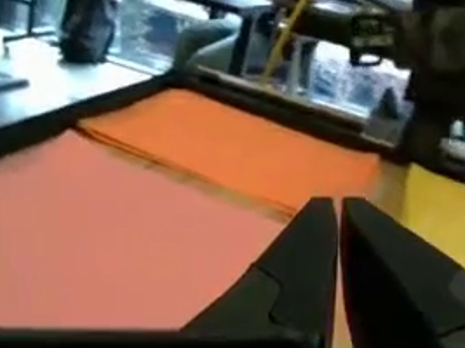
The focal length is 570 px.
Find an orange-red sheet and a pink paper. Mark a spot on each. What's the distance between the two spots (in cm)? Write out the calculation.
Orange-red sheet: pixel (180, 129), depth ≈ 68.2 cm
Pink paper: pixel (60, 242), depth ≈ 42.1 cm
Difference in the image plane ≈ 9.4 cm
Depth difference = 68.2 - 42.1 = 26.1 cm
Straight-line distance = sqrt(difference in the image plane^2 + depth difference^2) = sqrt(9.4^2 + 26.1^2) = 27.7 cm
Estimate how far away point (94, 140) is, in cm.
60.9
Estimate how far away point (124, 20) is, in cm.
328.1
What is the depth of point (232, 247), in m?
0.48
